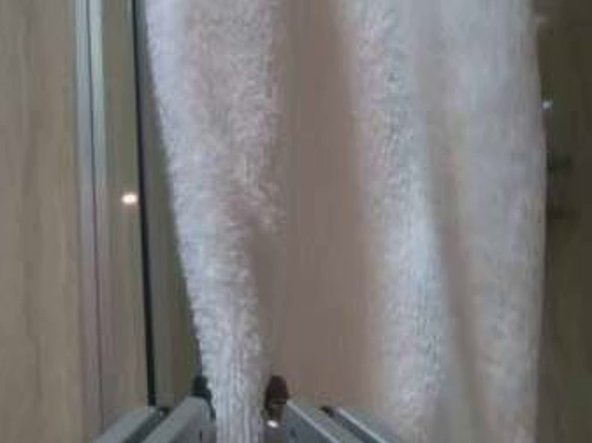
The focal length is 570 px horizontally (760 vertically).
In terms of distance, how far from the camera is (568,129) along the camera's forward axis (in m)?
1.097

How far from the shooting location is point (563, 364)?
1.113 m

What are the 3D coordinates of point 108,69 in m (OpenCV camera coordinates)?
(-0.312, -0.193, 0.924)

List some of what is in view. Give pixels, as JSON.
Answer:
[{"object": "towel", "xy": [343, 90]}]

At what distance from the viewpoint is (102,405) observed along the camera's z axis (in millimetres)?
834

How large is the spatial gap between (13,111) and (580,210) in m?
0.979

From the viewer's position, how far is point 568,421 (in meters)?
1.103

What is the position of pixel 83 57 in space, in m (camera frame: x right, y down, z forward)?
(-0.360, -0.212, 0.936)

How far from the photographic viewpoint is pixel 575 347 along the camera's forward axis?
1.092m

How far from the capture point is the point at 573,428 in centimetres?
109.6

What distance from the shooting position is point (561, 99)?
1.103m

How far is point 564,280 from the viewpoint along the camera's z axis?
1.107 meters
